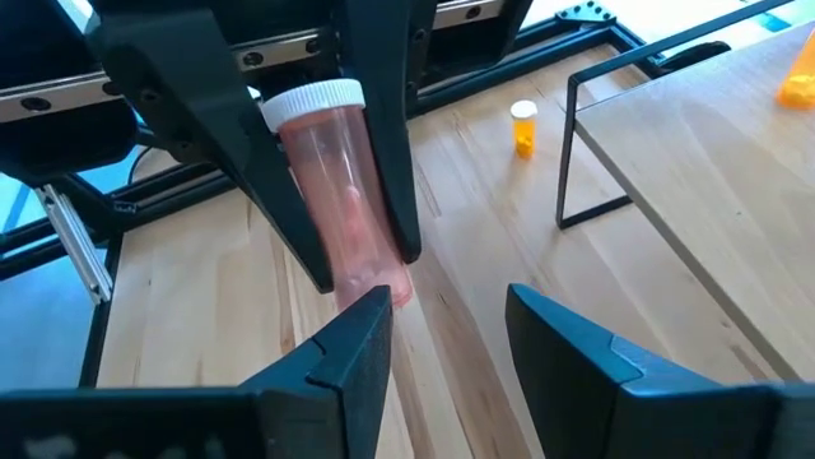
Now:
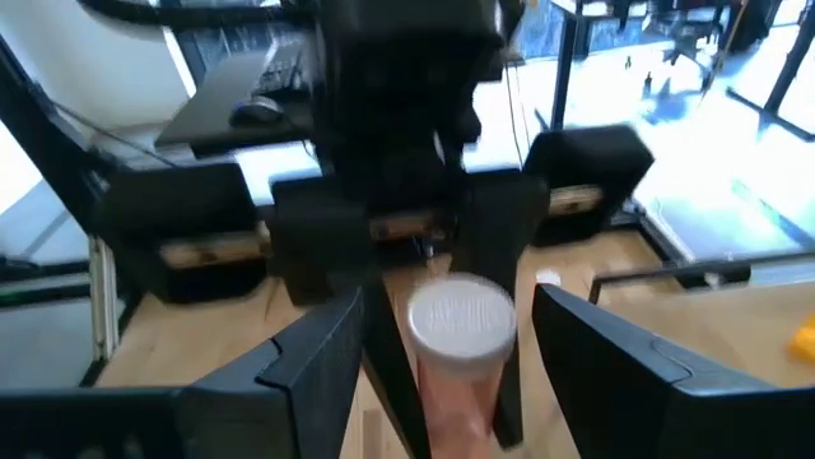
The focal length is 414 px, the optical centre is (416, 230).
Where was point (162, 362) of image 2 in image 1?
[162, 291]
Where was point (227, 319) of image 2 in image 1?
[212, 236]
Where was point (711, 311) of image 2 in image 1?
[692, 86]
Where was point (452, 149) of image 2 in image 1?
moved
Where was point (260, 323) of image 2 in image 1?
[245, 230]
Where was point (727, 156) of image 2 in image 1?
out of view
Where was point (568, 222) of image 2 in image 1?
moved
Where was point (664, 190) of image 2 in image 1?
[633, 10]
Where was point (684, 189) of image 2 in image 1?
[654, 3]
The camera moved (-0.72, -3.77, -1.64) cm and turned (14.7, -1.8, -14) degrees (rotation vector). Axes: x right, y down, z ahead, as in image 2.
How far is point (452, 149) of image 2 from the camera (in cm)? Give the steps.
Match in image 1: it moved, so can't triangulate
Depth by eye ≈ 15.0 cm
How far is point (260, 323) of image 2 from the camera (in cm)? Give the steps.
Match in image 1: (245, 230)
Lens distortion: small
Without the rotation = (245, 230) rotated by (-14.7, 1.8, 14) degrees = (249, 296)
Disparity in y = 296 - 323 = -27 px
Pixels from centre = 296 - 230 = 66 px
Depth = (focal length * move down - pixels from centre * move ahead) / disparity = (414 * (-3.77) - 66 * (-1.64)) / (-27) = (-1560.78 - (-108.24)) / (-27) = -1452.54 / (-27) = 53.8 cm
